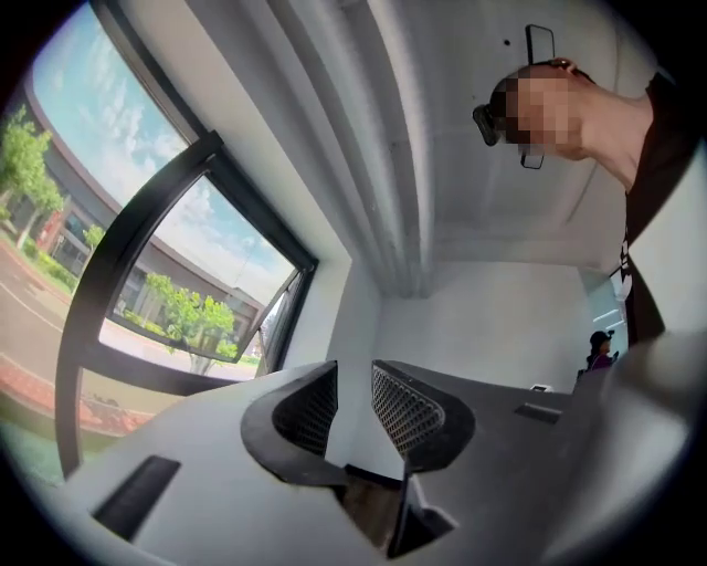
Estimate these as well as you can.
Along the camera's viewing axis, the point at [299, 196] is 25.8 inches out.
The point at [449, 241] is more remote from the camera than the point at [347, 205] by 46.2 inches.
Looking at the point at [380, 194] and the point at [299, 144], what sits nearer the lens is the point at [299, 144].
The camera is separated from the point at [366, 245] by 47.4 inches.
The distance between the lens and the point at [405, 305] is 71.3 inches.
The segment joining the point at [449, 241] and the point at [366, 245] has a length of 61.0 inches.
